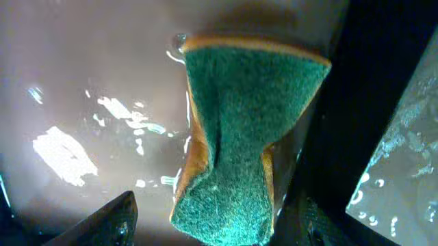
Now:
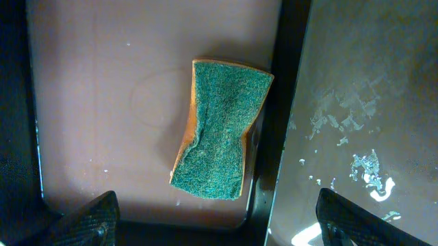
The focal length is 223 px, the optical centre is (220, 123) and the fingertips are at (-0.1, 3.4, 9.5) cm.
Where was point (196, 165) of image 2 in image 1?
[206, 203]
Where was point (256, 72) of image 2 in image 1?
[301, 61]
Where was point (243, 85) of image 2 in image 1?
[276, 88]
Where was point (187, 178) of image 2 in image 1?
[193, 218]
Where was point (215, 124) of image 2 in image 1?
[230, 151]
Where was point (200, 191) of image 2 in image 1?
[212, 240]
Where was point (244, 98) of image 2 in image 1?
[277, 111]
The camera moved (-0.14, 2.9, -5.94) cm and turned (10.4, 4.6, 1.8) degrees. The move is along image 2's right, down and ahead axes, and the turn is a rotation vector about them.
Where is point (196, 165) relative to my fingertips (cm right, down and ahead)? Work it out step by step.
In image 1: (206, 203)
Lens distortion: small
Without the rotation = (206, 203) rotated by (-10.4, -4.6, -1.8) degrees = (189, 254)
Parallax in y = 254 - 165 = 89 px
Pixels from centre = 254 - 123 = 131 px
Depth = (focal length * move down - pixels from centre * move ahead) / parallax = (223 * 2.9 - 131 * (-5.94)) / 89 = (646.7 - (-778.14)) / 89 = 1424.84 / 89 = 16.0 cm
Right of the camera = (x - centre x) * depth / focal length = (196 - 220) * 16.0 / 223 = -1.7 cm
Down from the camera = (y - centre y) * depth / focal length = (165 - 123) * 16.0 / 223 = 3.0 cm
Offset = (right, down, depth) - fingertips = (-1.7, 3.0, 16.0) - (-0.1, 3.4, 9.5) = (-1.6, -0.4, 6.5) cm
Between the fingers? no
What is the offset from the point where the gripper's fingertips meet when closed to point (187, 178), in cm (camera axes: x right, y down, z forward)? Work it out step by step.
In image 1: (193, 218)
Lens distortion: small
Without the rotation = (193, 218) rotated by (-10.4, -4.6, -1.8) degrees = (175, 273)
Parallax in y = 273 - 178 = 95 px
Pixels from centre = 273 - 123 = 150 px
Depth = (focal length * move down - pixels from centre * move ahead) / parallax = (223 * 2.9 - 150 * (-5.94)) / 95 = (646.7 - (-891)) / 95 = 1537.7 / 95 = 16.2 cm
Right of the camera = (x - centre x) * depth / focal length = (187 - 220) * 16.2 / 223 = -2.4 cm
Down from the camera = (y - centre y) * depth / focal length = (178 - 123) * 16.2 / 223 = 4.0 cm
Offset = (right, down, depth) - fingertips = (-2.4, 4.0, 16.2) - (-0.1, 3.4, 9.5) = (-2.3, 0.6, 6.7) cm
Between the fingers? no
